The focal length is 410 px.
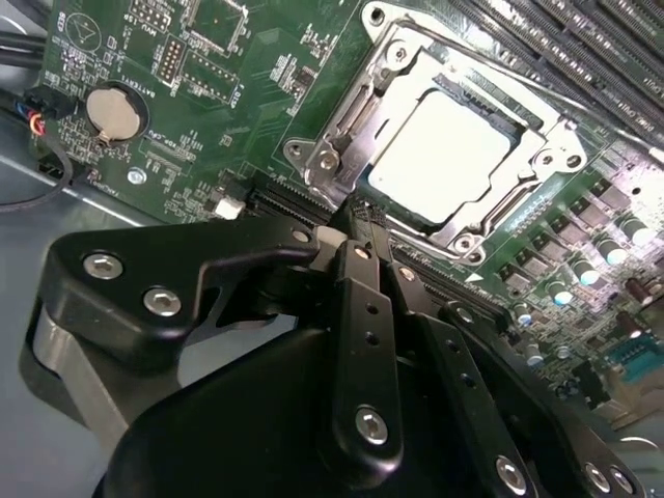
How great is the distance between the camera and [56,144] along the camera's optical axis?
0.152m

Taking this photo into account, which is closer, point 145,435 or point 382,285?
point 145,435

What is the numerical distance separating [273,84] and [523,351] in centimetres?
18.2

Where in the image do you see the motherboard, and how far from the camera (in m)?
(209, 93), 0.154 m

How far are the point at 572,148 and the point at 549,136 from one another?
11 mm

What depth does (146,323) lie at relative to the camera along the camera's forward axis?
65 mm

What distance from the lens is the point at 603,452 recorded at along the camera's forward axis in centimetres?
8.5

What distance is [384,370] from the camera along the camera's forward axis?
75mm

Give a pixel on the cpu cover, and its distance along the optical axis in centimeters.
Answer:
(348, 125), 15.1 centimeters

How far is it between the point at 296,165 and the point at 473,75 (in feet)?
0.239

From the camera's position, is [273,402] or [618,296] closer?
[273,402]

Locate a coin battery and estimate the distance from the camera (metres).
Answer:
[110,113], 0.154 metres

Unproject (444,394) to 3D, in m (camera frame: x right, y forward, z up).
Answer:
(0.022, 0.079, -0.028)

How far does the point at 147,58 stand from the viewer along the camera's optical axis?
5.81 inches

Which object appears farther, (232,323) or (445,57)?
(445,57)

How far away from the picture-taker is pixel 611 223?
175 millimetres

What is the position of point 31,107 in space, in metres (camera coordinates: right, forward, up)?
(-0.105, 0.144, 0.049)

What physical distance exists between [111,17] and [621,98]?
182mm

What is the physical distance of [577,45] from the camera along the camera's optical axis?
13.6 cm

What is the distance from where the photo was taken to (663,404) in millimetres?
197
